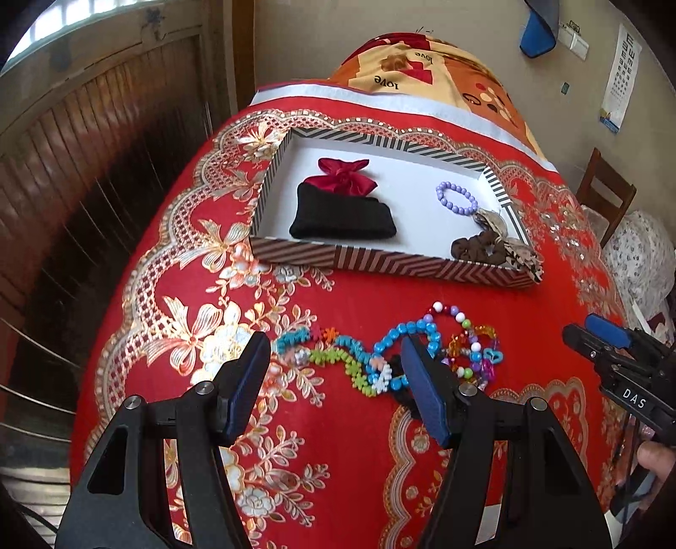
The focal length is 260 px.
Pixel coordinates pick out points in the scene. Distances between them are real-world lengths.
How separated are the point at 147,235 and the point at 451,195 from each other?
16.15 inches

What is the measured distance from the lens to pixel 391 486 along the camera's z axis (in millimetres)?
148

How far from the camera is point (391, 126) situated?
0.383 m

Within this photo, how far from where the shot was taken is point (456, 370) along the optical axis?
19.5 centimetres

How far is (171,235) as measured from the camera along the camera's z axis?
10.03 inches

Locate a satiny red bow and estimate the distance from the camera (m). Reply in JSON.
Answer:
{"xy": [344, 178], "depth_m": 0.296}

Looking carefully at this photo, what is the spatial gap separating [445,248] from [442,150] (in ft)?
0.604

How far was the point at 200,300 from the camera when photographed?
21.7 cm

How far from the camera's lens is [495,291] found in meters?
0.256

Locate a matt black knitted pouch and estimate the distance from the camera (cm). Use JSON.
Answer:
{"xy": [342, 215], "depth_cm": 25.0}

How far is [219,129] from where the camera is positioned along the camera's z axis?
1.221 feet

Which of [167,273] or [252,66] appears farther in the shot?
[252,66]

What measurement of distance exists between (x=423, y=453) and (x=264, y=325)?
0.171 m

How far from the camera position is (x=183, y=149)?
462 mm

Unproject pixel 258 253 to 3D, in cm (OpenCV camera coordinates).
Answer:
(-7.0, -2.1, 23.3)

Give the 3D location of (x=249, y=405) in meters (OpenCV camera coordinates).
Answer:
(-0.031, 0.046, 0.082)

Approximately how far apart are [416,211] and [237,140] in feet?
0.990

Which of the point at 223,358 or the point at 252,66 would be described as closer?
the point at 223,358

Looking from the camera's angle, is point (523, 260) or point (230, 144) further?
point (230, 144)

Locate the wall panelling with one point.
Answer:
(84,139)
